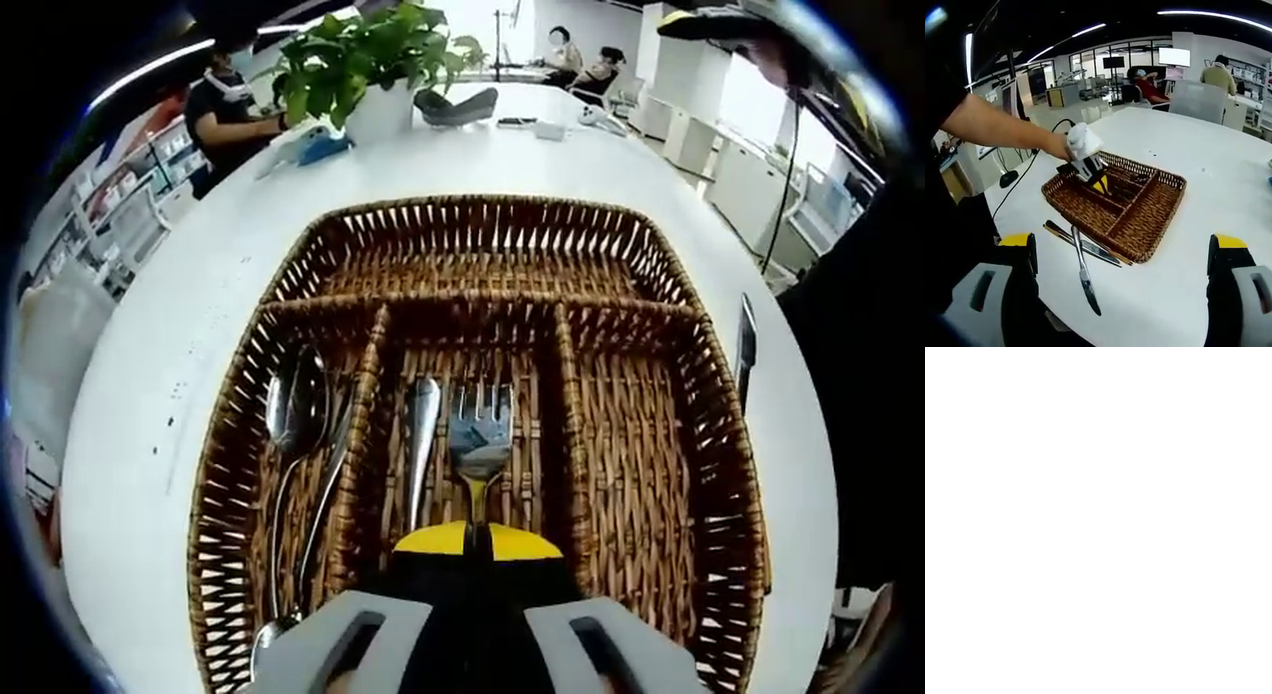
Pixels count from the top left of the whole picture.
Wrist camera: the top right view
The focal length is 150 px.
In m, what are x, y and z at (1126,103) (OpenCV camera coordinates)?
(0.839, -2.172, 4.332)

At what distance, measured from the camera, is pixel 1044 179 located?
566 mm

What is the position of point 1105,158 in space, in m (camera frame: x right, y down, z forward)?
(0.028, -0.057, 0.555)

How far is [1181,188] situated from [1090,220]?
0.846ft

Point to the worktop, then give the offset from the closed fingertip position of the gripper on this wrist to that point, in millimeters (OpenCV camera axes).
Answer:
(1221, 195), offset (344, 23, 230)

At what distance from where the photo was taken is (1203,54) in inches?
113.50

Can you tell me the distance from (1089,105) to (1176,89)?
422.0 centimetres

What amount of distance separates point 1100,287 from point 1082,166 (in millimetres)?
288

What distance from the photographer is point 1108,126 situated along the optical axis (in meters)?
0.876

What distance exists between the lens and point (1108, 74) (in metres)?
5.604

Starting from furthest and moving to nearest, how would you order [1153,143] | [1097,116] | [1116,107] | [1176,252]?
[1116,107] → [1097,116] → [1153,143] → [1176,252]

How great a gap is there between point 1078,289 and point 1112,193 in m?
0.283

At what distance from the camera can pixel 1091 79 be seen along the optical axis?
5285 mm

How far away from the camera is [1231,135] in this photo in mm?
626

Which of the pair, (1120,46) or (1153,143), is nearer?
(1153,143)

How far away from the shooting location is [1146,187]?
15.58 inches

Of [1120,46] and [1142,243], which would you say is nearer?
[1142,243]

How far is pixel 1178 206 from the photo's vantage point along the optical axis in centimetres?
35.2
